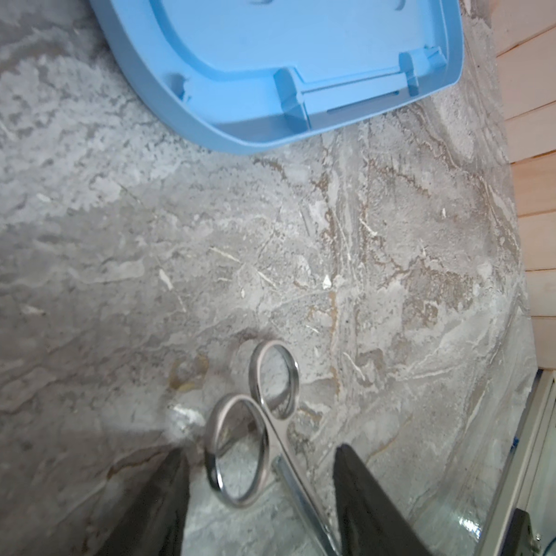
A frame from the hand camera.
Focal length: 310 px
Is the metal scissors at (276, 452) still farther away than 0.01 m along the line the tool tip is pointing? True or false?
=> true
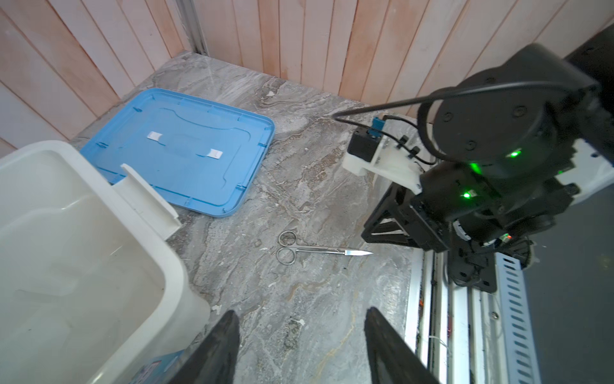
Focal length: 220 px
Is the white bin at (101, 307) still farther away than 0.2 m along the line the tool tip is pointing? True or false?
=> false
